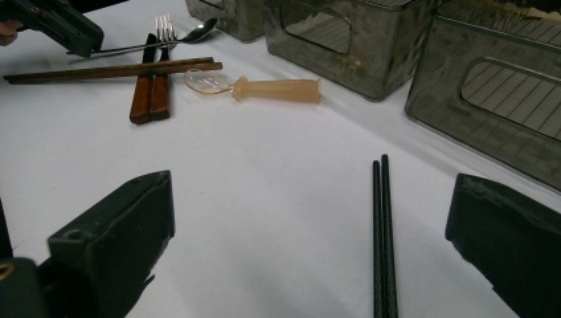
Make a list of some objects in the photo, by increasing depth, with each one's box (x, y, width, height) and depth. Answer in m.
- black chopstick: [373, 155, 25, 163], 0.139 m
- gray transparent plastic bin: [263, 0, 175, 101], 0.217 m
- fork with wooden handle: [150, 13, 26, 108], 0.247 m
- gray transparent plastic bin: [405, 0, 156, 189], 0.248 m
- brown wooden chopstick: [4, 57, 218, 28], 0.285 m
- spoon with beige handle: [184, 68, 136, 35], 0.289 m
- metal spoon: [91, 19, 126, 35], 0.347 m

